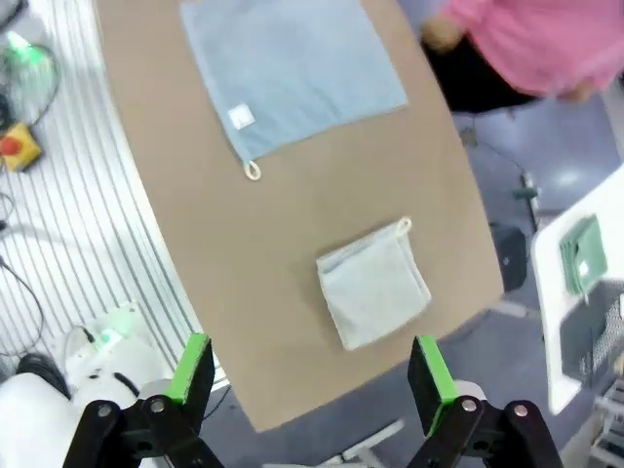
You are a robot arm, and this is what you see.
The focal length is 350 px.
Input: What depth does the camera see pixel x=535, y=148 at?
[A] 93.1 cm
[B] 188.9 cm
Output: [B] 188.9 cm
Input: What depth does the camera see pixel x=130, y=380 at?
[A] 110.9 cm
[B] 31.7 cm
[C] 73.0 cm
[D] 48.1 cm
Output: [D] 48.1 cm
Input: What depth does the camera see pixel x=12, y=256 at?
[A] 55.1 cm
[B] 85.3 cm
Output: [A] 55.1 cm
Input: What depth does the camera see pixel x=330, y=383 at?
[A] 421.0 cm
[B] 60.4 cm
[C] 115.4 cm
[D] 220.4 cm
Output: [B] 60.4 cm
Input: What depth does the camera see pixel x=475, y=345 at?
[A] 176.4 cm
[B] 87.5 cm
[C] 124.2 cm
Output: [A] 176.4 cm
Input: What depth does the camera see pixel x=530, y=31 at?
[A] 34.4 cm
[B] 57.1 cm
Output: [B] 57.1 cm
